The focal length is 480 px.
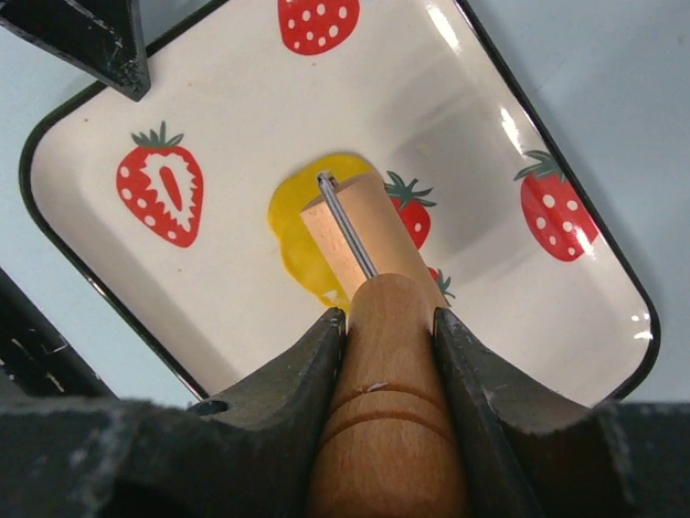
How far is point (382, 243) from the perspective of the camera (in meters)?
0.203

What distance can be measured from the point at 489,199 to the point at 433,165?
4.4 centimetres

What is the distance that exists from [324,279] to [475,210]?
0.351 ft

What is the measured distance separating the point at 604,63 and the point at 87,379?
0.383 meters

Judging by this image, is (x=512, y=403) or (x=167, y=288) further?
(x=167, y=288)

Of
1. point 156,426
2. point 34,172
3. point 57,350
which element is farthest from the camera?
point 57,350

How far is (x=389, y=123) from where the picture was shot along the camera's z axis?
29.0 centimetres

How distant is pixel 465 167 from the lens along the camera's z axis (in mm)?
298

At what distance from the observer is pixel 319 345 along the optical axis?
0.104m

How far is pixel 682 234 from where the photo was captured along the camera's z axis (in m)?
0.321

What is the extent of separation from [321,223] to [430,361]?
12.3cm

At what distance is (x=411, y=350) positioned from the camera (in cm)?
10.7

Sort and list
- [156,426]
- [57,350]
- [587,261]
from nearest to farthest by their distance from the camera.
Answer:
[156,426], [57,350], [587,261]

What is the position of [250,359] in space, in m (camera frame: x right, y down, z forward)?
(-0.057, 0.061, 0.297)

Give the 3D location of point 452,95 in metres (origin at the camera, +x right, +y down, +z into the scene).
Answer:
(0.067, -0.102, 0.291)

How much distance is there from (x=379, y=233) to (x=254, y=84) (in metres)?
0.135

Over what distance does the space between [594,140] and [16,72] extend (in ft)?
1.132

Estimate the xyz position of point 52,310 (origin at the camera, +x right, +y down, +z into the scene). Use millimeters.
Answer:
(-164, 29, 284)

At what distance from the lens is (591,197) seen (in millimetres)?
310

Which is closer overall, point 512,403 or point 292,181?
point 512,403

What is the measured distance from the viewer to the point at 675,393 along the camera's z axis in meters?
0.335

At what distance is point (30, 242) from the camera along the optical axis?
279 mm
